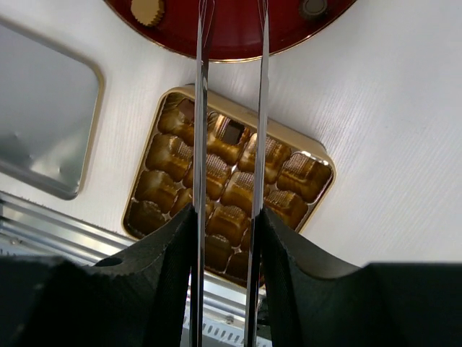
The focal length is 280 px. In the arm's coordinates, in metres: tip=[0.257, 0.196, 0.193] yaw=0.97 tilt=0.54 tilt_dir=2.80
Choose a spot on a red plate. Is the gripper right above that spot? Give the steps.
Red plate: at (236, 43)
Where the gripper would land: (251, 141)
Gap right in the image ≈ -0.021 m
Gap up in the image ≈ 0.092 m
Image right, in the arm's axes = (cos(yaw), sin(yaw)) = (cos(0.97), sin(0.97)) = (0.565, 0.825)
Image up, in the arm's axes = (-sin(yaw), cos(yaw)) = (-0.825, 0.565)
Move = gap right * image right + gap up * image up = -0.021 * (0.565, 0.825) + 0.092 * (-0.825, 0.565) = (-0.088, 0.035) m
Goal = tip + move = (0.257, 0.196) + (-0.088, 0.035) = (0.169, 0.231) m
Length of the move = sqrt((-0.088)^2 + 0.035^2) = 0.095 m
Lined up (within 0.02 m)? 0.095 >= 0.02, so no
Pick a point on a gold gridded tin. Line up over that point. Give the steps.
Gold gridded tin: at (299, 168)
Where the gripper would land: (251, 141)
Gap right in the image ≈ 0.051 m
Gap up in the image ≈ -0.030 m
Image right, in the arm's axes = (cos(yaw), sin(yaw)) = (cos(0.97), sin(0.97)) = (0.565, 0.825)
Image up, in the arm's axes = (-sin(yaw), cos(yaw)) = (-0.825, 0.565)
Move = gap right * image right + gap up * image up = 0.051 * (0.565, 0.825) + (-0.030) * (-0.825, 0.565) = (0.054, 0.025) m
Goal = tip + move = (0.257, 0.196) + (0.054, 0.025) = (0.311, 0.221) m
Length of the move = sqrt(0.054^2 + 0.025^2) = 0.060 m
Lined up before moving (within 0.02 m)? 0.060 >= 0.02, so no
